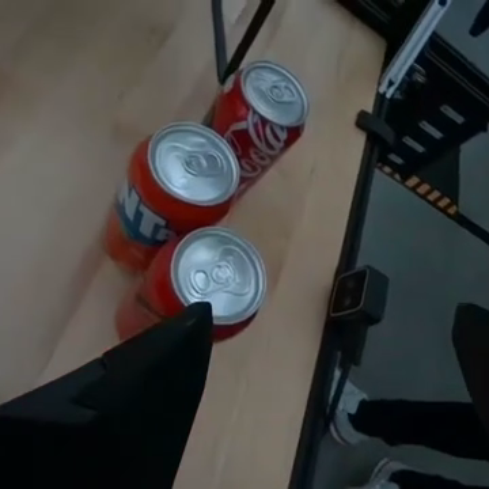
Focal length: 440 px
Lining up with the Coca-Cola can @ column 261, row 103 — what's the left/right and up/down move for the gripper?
3.4 centimetres to the left; 4.6 centimetres up
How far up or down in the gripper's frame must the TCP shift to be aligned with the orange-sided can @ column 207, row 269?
3.5 centimetres down
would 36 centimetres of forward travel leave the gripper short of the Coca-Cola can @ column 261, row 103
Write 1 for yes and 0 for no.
0
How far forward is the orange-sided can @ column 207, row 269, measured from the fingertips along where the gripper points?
roughly 11.9 centimetres
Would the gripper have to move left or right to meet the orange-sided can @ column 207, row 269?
left
